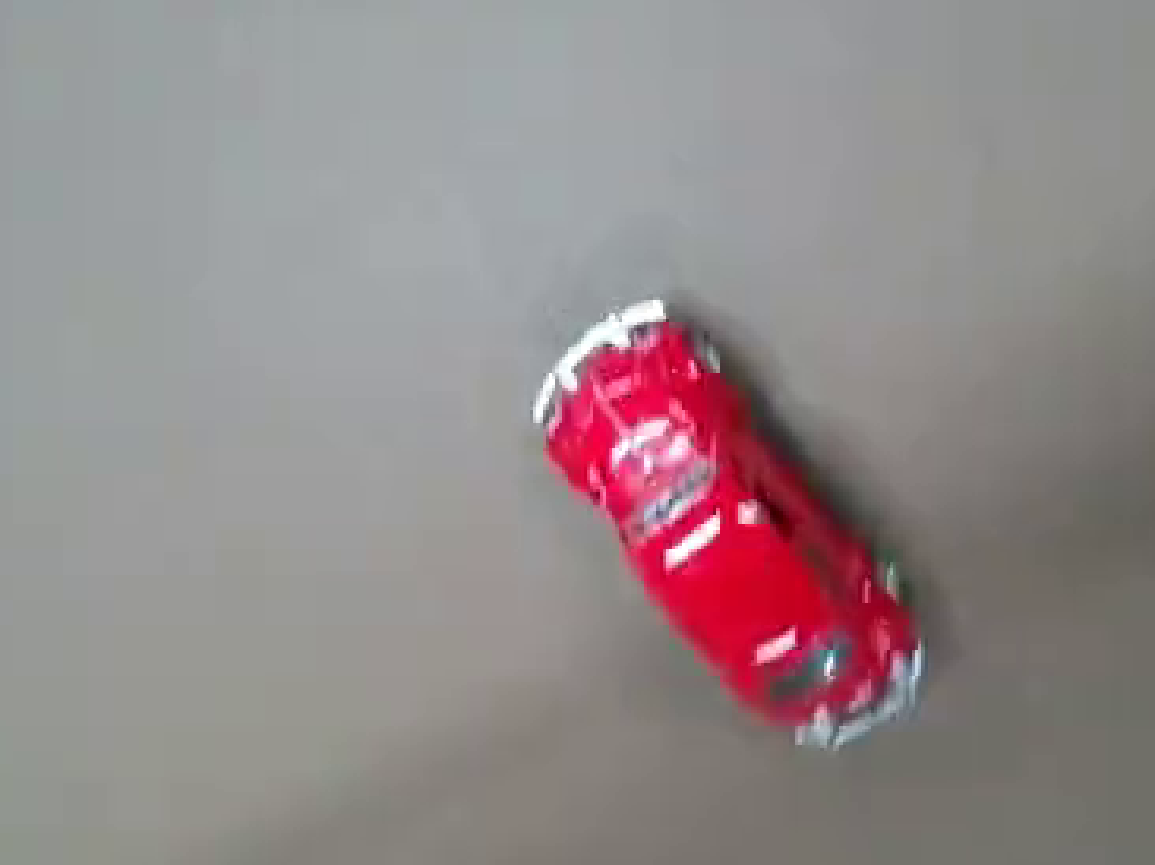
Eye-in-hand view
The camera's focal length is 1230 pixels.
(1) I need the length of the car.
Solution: Around 12.3 cm, longest side.
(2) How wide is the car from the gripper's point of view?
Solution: 4.5 cm
